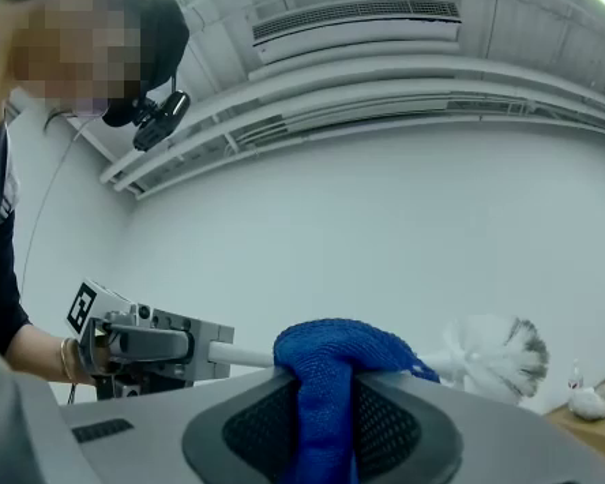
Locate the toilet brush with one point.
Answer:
(504, 352)

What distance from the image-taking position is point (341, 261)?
3.331ft

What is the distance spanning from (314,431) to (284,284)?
996 millimetres

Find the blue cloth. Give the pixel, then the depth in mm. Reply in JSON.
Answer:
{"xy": [327, 360], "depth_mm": 82}

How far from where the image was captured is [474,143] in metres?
1.13

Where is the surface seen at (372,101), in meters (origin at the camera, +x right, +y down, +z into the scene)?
(0.469, -1.019, 1.294)

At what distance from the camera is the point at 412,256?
0.90 metres

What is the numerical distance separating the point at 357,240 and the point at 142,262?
5.816 feet

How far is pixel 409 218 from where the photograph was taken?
1009 millimetres

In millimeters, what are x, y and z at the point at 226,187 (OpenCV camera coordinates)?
(-605, -439, 1623)

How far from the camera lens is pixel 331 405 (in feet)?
0.25

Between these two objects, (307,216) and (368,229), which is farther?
(307,216)

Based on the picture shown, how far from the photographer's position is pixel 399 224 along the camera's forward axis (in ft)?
3.32

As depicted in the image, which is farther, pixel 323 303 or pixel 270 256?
pixel 270 256

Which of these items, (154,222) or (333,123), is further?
(154,222)

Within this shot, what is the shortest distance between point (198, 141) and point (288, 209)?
95.3cm

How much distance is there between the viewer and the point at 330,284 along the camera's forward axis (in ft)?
3.19

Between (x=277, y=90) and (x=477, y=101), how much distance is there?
1581mm

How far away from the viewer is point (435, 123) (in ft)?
4.34
